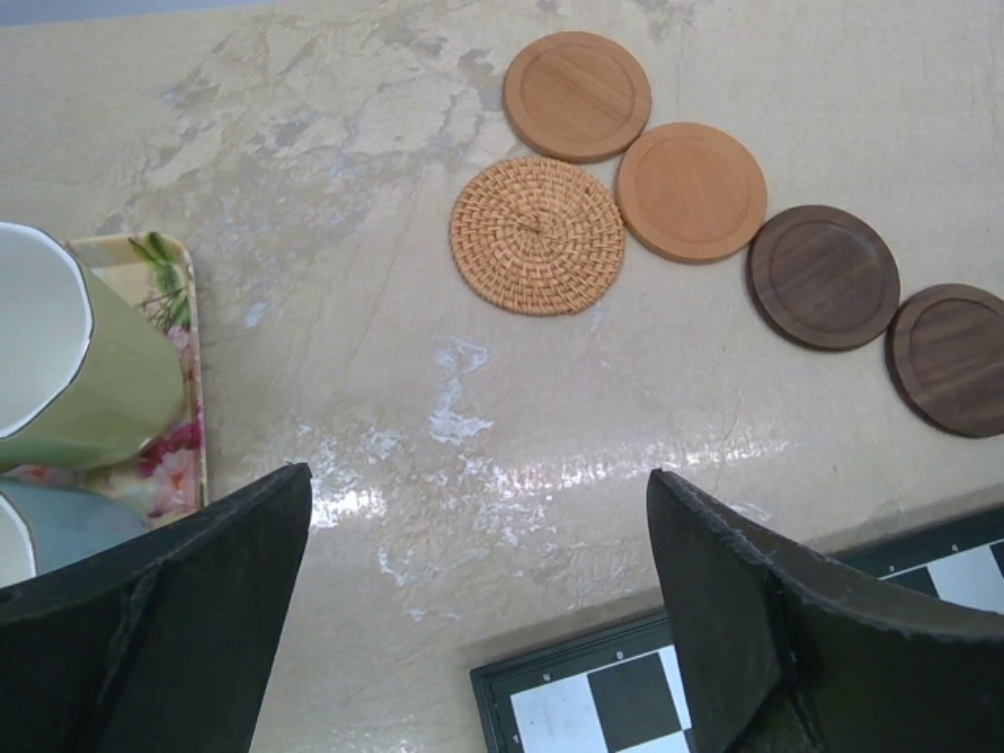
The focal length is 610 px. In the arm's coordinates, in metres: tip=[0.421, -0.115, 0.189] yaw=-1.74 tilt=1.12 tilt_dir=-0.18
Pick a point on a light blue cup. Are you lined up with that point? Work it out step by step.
Light blue cup: pixel (50, 526)
Where the gripper would land, going straight down: (482, 521)
Offset right in the picture ≈ -0.147 m
Offset up in the picture ≈ -0.009 m
Picture right, in the arm's axes = (cos(yaw), sin(yaw)) = (cos(-1.74), sin(-1.74)) = (-0.168, -0.986)
Picture up, in the arm's axes = (-sin(yaw), cos(yaw)) = (0.986, -0.168)
Move = offset right × picture right + offset up × picture up = -0.147 × (-0.168, -0.986) + (-0.009) × (0.986, -0.168) = (0.016, 0.146) m
New position = tip + move = (0.421, -0.115) + (0.016, 0.146) = (0.437, 0.031) m
Length of the move = √(0.016² + 0.146²) = 0.147 m
Lined up (within 0.02 m)? 0.147 ≥ 0.02, so no
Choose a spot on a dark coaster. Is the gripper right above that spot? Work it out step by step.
Dark coaster: pixel (821, 270)
Where the gripper would land, going straight down: (482, 521)
Offset right in the picture ≈ 0.193 m
Offset up in the picture ≈ 0.142 m
Picture right, in the arm's axes = (cos(yaw), sin(yaw)) = (cos(-1.74), sin(-1.74)) = (-0.168, -0.986)
Picture up, in the arm's axes = (-sin(yaw), cos(yaw)) = (0.986, -0.168)
Move = offset right × picture right + offset up × picture up = 0.193 × (-0.168, -0.986) + 0.142 × (0.986, -0.168) = (0.108, -0.214) m
New position = tip + move = (0.421, -0.115) + (0.108, -0.214) = (0.529, -0.329) m
Length of the move = √(0.108² + (-0.214)²) = 0.240 m
Lined up (within 0.02 m)? 0.240 ≥ 0.02, so no
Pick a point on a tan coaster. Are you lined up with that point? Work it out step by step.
Tan coaster: pixel (535, 226)
Where the gripper would land, going straight down: (482, 521)
Offset right in the picture ≈ 0.028 m
Offset up in the picture ≈ 0.163 m
Picture right, in the arm's axes = (cos(yaw), sin(yaw)) = (cos(-1.74), sin(-1.74)) = (-0.168, -0.986)
Picture up, in the arm's axes = (-sin(yaw), cos(yaw)) = (0.986, -0.168)
Move = offset right × picture right + offset up × picture up = 0.028 × (-0.168, -0.986) + 0.163 × (0.986, -0.168) = (0.156, -0.055) m
New position = tip + move = (0.421, -0.115) + (0.156, -0.055) = (0.577, -0.170) m
Length of the move = √(0.156² + (-0.055)²) = 0.165 m
Lined up (within 0.02 m)? 0.165 ≥ 0.02, so no
